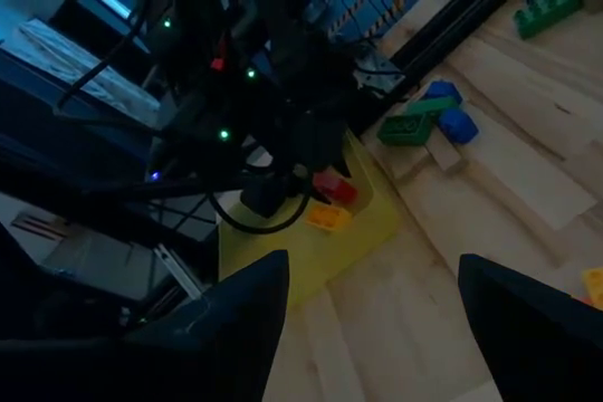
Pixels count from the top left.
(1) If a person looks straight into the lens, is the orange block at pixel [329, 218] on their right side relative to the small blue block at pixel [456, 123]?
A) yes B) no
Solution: A
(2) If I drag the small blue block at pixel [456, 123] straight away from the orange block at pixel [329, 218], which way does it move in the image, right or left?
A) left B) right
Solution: B
